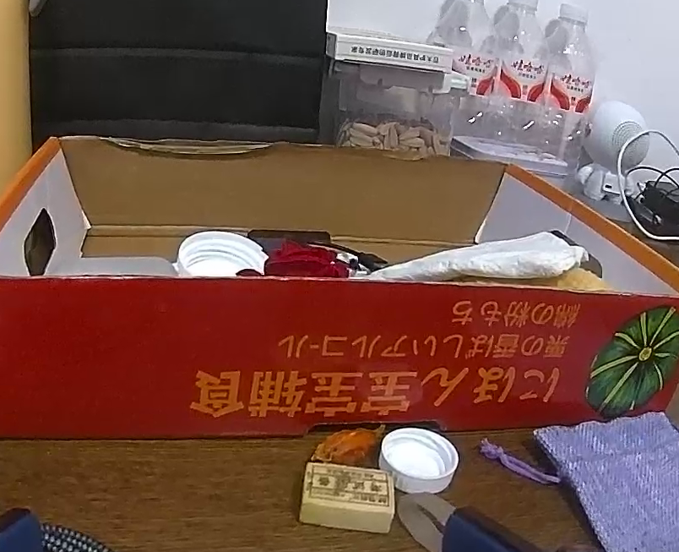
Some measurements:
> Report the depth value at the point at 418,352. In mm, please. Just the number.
235
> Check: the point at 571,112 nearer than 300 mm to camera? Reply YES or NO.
NO.
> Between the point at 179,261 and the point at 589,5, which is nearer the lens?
point at 179,261
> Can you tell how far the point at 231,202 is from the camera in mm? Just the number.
427
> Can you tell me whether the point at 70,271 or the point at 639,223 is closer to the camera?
point at 70,271
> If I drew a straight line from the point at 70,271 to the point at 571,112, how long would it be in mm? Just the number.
539
